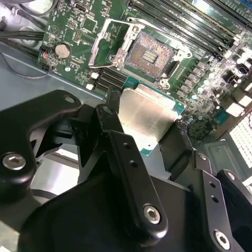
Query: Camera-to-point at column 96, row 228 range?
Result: 6.1 cm.
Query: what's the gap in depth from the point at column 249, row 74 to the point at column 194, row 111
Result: 4.8 cm.
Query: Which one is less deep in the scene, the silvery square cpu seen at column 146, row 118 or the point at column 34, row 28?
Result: The silvery square cpu seen at column 146, row 118.
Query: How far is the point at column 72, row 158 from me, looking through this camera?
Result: 21.3 cm.
